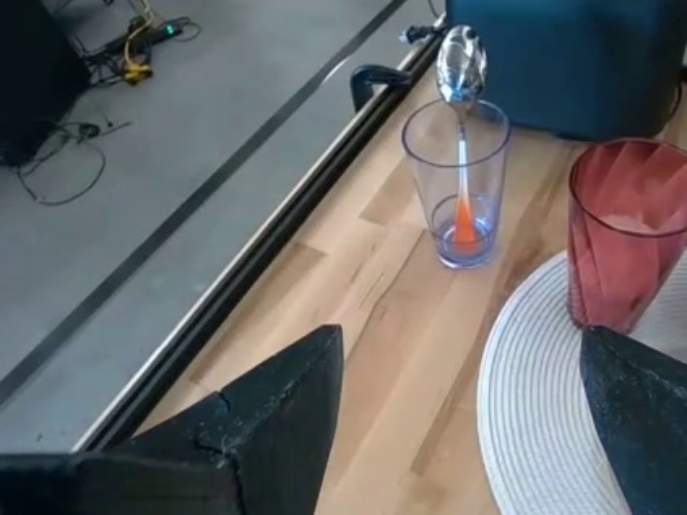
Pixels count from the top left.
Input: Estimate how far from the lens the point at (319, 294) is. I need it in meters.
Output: Approximately 0.52m
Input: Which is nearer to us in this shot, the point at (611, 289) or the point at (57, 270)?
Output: The point at (611, 289)
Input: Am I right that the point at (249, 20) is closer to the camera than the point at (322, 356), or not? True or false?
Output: False
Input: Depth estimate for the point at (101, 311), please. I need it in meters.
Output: Approximately 1.72m
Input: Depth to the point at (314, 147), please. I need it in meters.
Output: Approximately 1.95m
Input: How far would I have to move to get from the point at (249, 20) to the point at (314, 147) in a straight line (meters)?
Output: Approximately 1.07m
